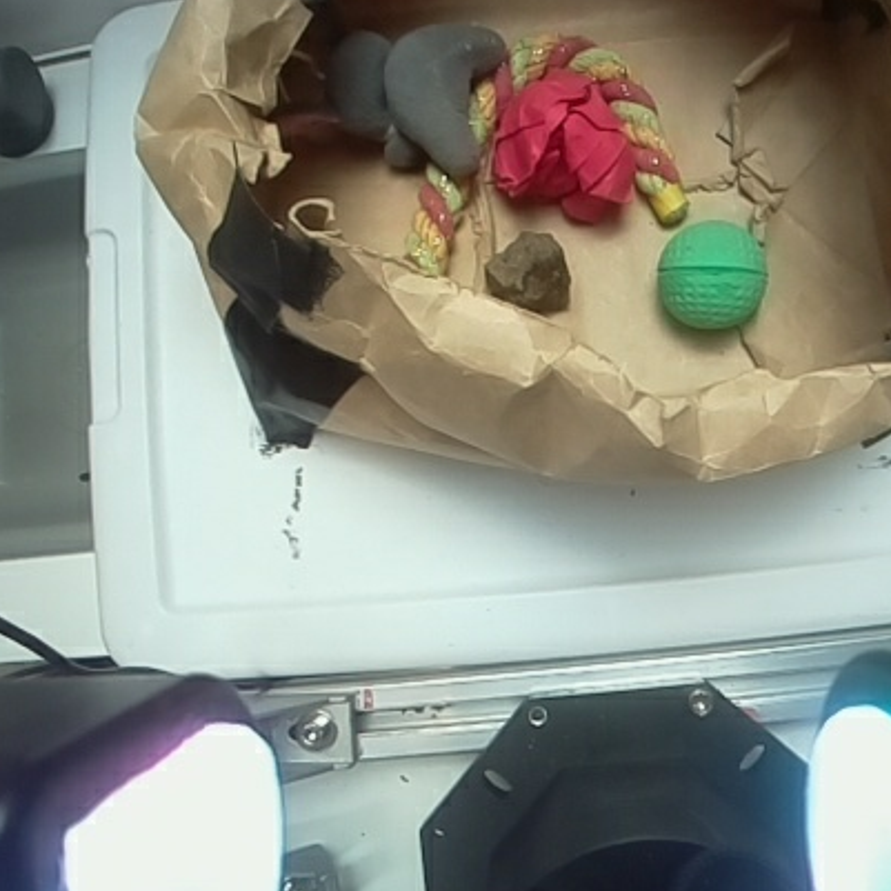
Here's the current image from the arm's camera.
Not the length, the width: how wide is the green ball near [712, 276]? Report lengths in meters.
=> 0.039 meters.
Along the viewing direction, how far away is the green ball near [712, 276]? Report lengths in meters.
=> 0.257 meters.
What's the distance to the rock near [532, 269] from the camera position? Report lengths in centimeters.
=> 26.5 centimeters.
